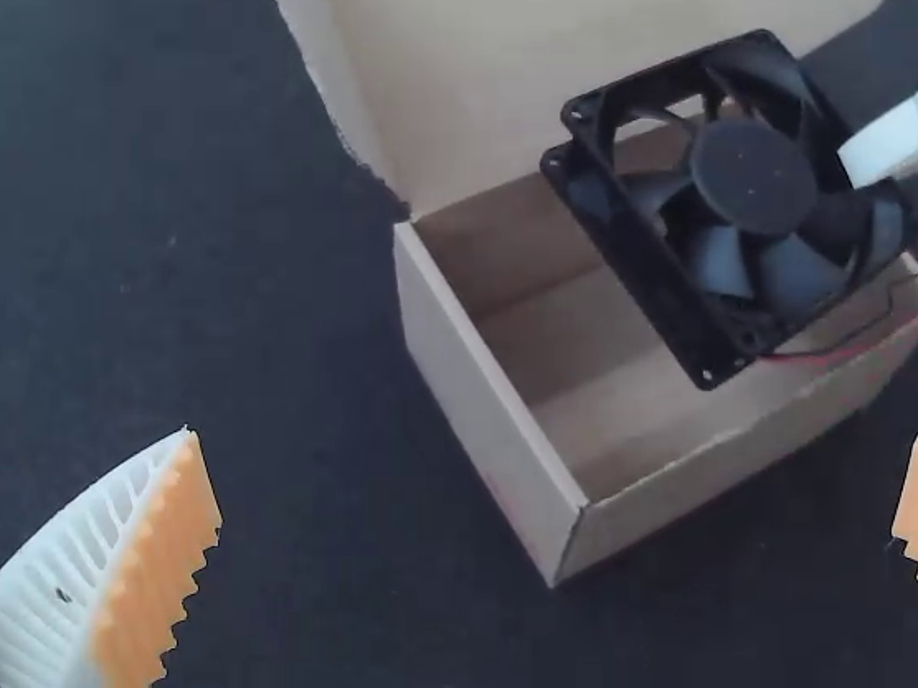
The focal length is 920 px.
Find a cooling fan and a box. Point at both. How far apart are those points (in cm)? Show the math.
Cooling fan: at (745, 233), depth: about 26.5 cm
Box: at (448, 18), depth: about 32.9 cm
Difference across the image: about 13.1 cm
Depth difference = 32.9 - 26.5 = 6.4 cm
Distance = sqrt(difference across the image^2 + depth difference^2) = sqrt(13.1^2 + 6.4^2) = 14.6 cm
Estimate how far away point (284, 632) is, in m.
0.322
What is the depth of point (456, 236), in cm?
34.8
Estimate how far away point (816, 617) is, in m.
0.351
